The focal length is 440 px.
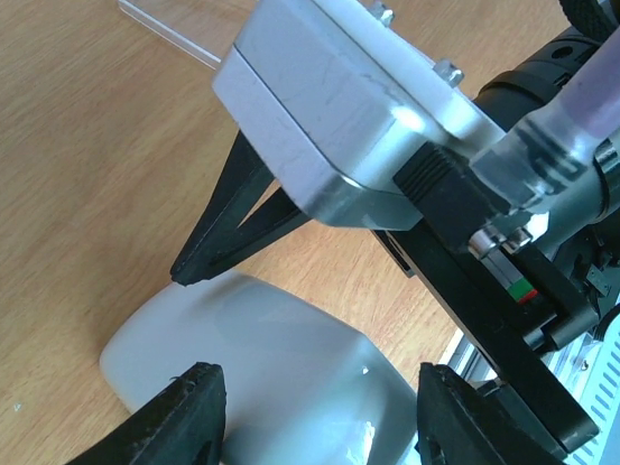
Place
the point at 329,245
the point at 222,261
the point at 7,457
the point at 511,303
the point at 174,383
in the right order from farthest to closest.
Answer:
the point at 329,245 > the point at 7,457 > the point at 222,261 > the point at 511,303 > the point at 174,383

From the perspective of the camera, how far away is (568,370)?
35.9 cm

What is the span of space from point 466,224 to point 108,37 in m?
0.302

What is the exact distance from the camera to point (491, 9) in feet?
1.403

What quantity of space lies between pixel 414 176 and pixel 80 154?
258mm

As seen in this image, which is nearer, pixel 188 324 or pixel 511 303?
pixel 511 303

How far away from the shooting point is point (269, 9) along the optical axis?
76mm

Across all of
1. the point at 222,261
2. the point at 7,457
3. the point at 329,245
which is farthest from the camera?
the point at 329,245

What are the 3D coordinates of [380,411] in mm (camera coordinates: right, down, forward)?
(19, 48, 117)

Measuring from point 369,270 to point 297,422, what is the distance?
0.213 meters

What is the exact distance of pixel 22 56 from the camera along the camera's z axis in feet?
0.883

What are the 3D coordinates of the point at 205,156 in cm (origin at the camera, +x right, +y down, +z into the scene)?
(-7.0, -5.1, 29.7)

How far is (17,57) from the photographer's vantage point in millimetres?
268

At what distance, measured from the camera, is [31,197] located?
255mm

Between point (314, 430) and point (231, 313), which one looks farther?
point (231, 313)

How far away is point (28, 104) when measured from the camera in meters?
0.265

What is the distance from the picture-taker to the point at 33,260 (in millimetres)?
249

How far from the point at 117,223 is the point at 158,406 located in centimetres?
21.9

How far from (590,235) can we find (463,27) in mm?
225

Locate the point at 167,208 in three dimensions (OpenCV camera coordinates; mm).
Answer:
(-91, -15, 281)

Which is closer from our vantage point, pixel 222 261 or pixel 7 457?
pixel 222 261

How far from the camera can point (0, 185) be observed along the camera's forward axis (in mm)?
251

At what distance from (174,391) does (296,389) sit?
0.180 feet
